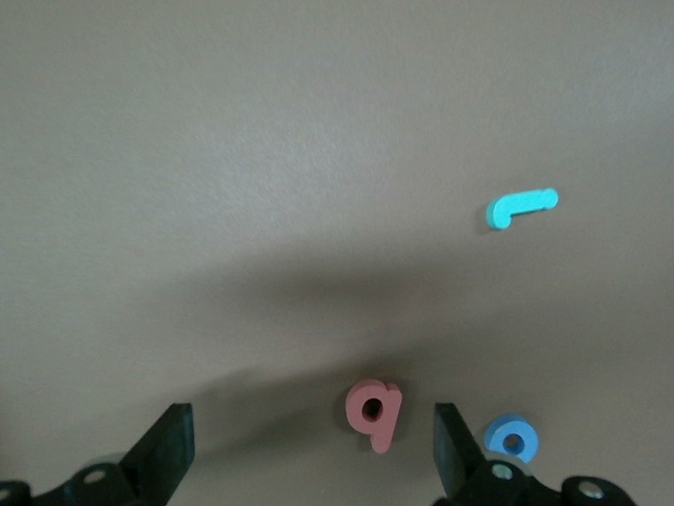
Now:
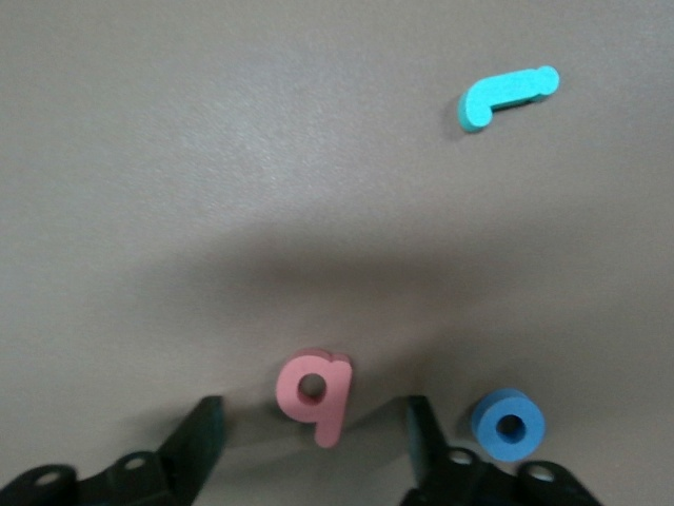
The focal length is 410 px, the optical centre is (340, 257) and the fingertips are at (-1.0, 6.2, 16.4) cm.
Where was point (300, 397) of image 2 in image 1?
[363, 415]
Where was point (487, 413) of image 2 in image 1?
[497, 431]
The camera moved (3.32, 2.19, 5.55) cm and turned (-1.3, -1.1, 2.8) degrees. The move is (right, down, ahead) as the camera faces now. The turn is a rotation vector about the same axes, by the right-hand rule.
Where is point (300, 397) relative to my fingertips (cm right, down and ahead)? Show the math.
Same point in image 1: (363, 415)
Lens distortion: small
Without the rotation = (363, 415) rotated by (1.3, 1.1, -2.8) degrees = (378, 403)
Parallax in x = 378 - 300 = 78 px
Pixels from centre = 378 - 340 = 38 px
Depth = (focal length × move right - pixels from centre × move ahead) / parallax = (410 × 3.32 - 38 × 5.55) / 78 = (1361.2 - 210.9) / 78 = 1150.3 / 78 = 14.7 cm
Right of the camera = (x - centre x) × depth / focal length = (300 - 340) × 14.7 / 410 = -1.4 cm
Down from the camera = (y - centre y) × depth / focal length = (397 - 257) × 14.7 / 410 = 5.0 cm
From the fingertips = (right, down, depth) - fingertips = (-1.4, 5.0, 14.7) - (-1.0, 6.2, 16.4) = (-0.4, -1.2, -1.7) cm
Between the fingers? maybe
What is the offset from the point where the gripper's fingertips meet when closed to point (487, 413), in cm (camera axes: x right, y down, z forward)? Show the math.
Same point in image 1: (497, 431)
Lens distortion: small
Without the rotation = (497, 431) rotated by (1.3, 1.1, -2.8) degrees = (513, 413)
Parallax in x = 513 - 487 = 26 px
Pixels from centre = 513 - 340 = 173 px
Depth = (focal length × move right - pixels from centre × move ahead) / parallax = (410 × 3.32 - 173 × 5.55) / 26 = (1361.2 - 960.15) / 26 = 401.05 / 26 = 15.4 cm
Right of the camera = (x - centre x) × depth / focal length = (487 - 340) × 15.4 / 410 = 5.5 cm
Down from the camera = (y - centre y) × depth / focal length = (413 - 257) × 15.4 / 410 = 5.9 cm
From the fingertips = (right, down, depth) - fingertips = (5.5, 5.9, 15.4) - (-1.0, 6.2, 16.4) = (6.5, -0.3, -1.0) cm
Between the fingers? no
